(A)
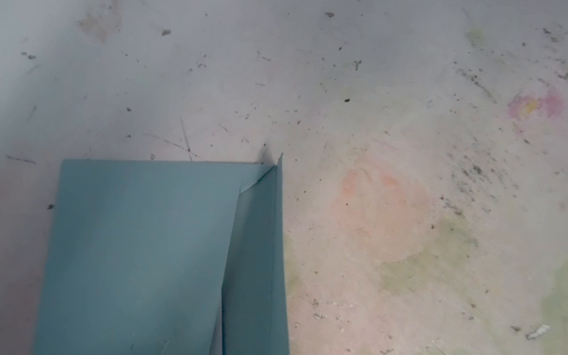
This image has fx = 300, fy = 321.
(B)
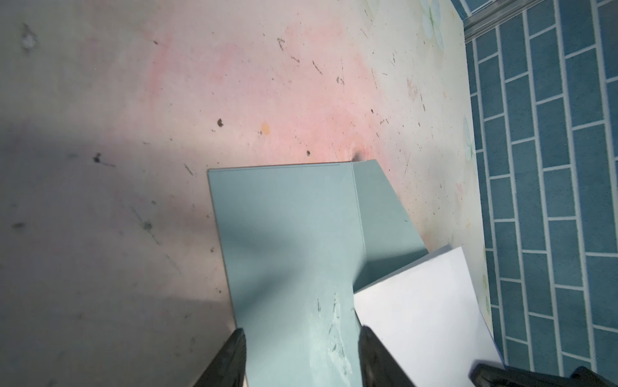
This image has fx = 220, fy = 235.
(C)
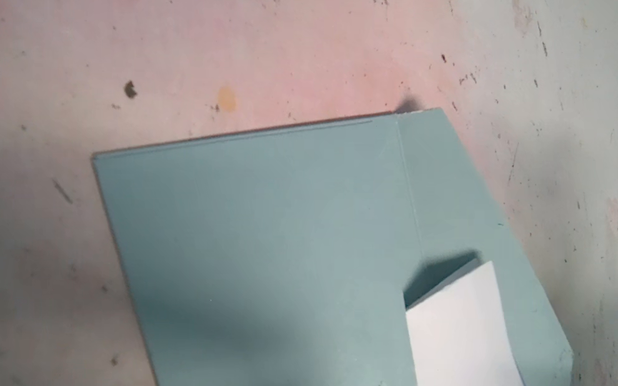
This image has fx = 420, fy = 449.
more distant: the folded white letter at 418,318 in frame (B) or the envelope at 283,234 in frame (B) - the folded white letter
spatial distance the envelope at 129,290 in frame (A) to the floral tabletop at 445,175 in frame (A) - 16.3cm
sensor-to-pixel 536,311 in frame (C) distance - 21.3cm
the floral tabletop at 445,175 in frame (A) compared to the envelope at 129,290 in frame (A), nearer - the envelope
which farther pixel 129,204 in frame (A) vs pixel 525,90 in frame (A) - pixel 525,90 in frame (A)
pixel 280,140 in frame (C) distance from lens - 12.6cm
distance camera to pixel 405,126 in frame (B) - 24.4cm
